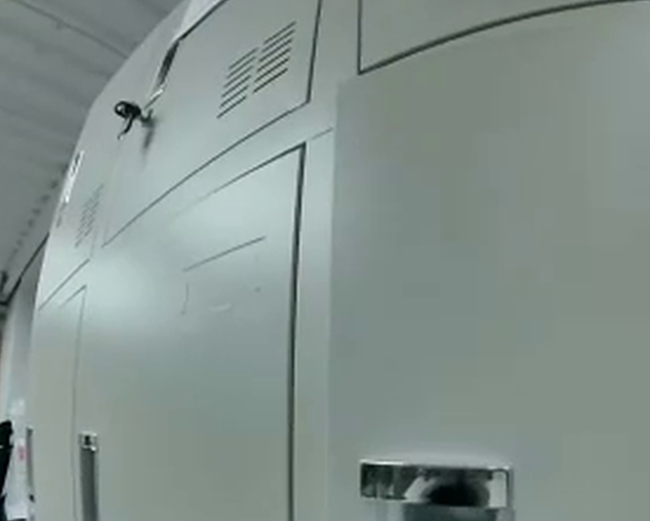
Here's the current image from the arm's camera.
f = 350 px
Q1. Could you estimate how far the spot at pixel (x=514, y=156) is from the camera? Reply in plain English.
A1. The camera is separated from the spot at pixel (x=514, y=156) by 107 mm.

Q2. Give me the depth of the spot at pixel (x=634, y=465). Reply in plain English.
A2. The camera depth at the spot at pixel (x=634, y=465) is 54 mm.

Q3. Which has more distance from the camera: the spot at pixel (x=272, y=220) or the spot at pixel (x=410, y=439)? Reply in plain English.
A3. From the camera's viewpoint, the farther of the spot at pixel (x=410, y=439) and the spot at pixel (x=272, y=220) is the spot at pixel (x=272, y=220).

